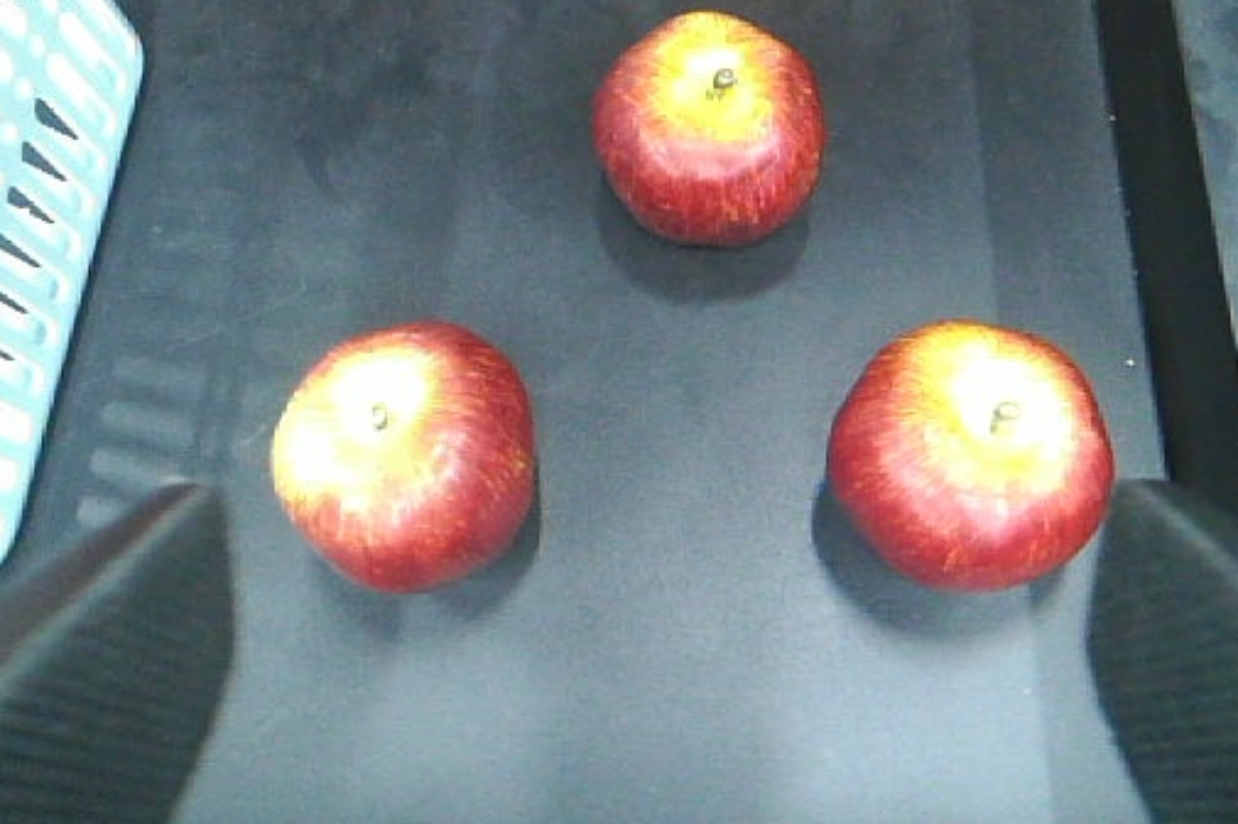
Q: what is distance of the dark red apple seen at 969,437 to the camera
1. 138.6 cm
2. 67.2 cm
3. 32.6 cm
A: 3.
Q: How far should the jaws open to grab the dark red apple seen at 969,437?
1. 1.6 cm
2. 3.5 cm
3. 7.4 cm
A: 3.
